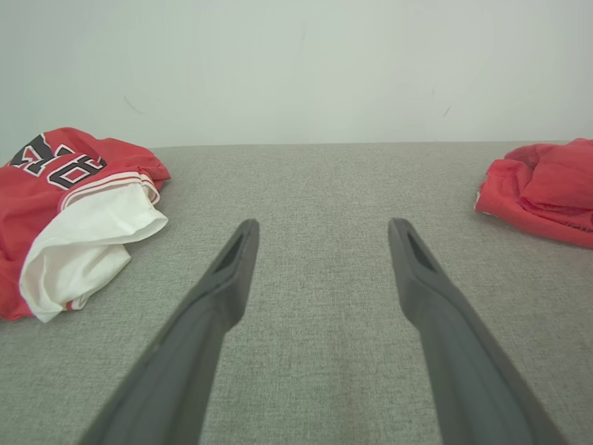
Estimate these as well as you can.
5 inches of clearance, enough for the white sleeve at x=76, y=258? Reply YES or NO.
YES
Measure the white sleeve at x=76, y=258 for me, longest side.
4.8 inches
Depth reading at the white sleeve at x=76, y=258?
8.4 inches
